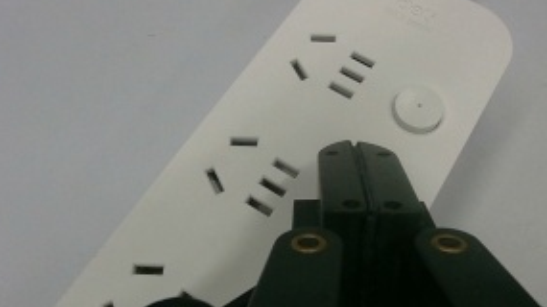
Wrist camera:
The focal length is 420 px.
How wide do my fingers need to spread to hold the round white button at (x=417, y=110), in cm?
1.4 cm
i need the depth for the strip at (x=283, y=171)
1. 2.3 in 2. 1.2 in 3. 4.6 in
3
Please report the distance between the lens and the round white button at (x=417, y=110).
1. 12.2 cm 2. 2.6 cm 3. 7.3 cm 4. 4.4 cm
1
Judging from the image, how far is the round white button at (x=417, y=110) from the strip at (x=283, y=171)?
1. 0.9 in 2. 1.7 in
2
